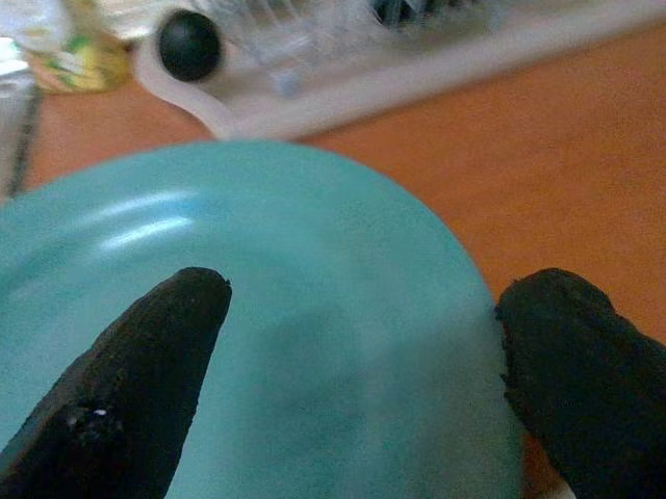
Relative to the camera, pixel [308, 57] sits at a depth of 30.7 centimetres.
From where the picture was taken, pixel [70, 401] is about 5.8 centimetres away.
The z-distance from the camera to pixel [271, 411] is 13.3 centimetres.
